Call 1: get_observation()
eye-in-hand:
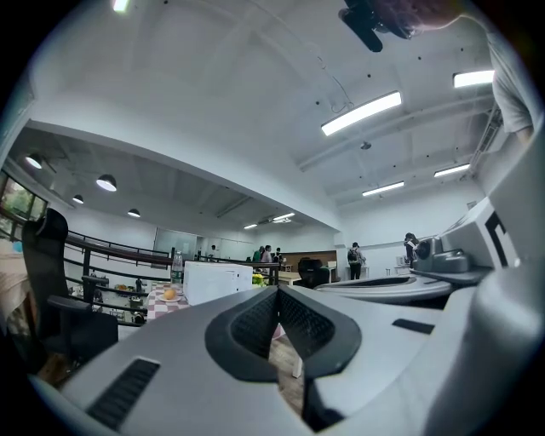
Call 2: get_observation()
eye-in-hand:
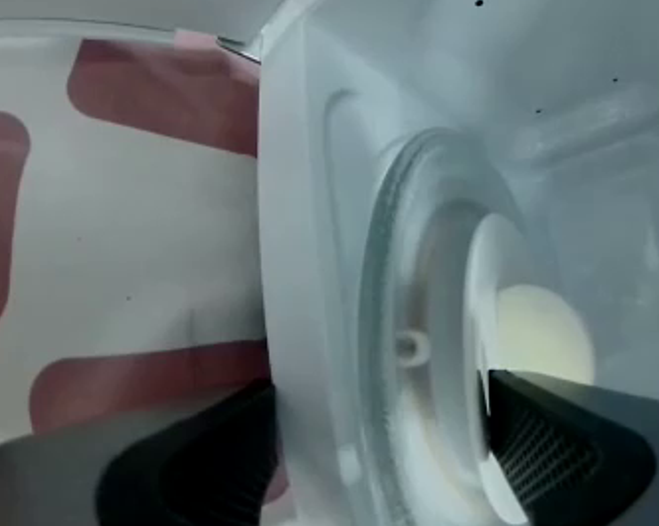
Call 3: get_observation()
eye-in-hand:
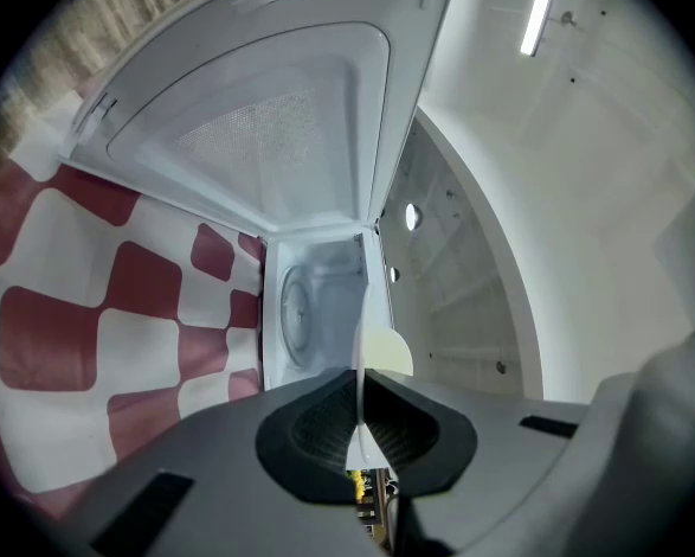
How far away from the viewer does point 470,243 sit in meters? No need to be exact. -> 3.1
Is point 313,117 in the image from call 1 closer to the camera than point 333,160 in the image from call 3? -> No
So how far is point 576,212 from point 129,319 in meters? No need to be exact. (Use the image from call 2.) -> 0.3
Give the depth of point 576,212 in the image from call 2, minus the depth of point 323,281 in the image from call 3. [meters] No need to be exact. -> -0.4
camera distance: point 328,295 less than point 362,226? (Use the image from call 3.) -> No
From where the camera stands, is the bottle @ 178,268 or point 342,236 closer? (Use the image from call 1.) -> bottle @ 178,268
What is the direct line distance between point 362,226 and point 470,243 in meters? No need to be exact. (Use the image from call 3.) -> 3.7
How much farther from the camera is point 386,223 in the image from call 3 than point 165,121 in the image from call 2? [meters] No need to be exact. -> 6.2
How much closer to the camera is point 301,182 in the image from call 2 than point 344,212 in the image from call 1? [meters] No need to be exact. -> 4.8
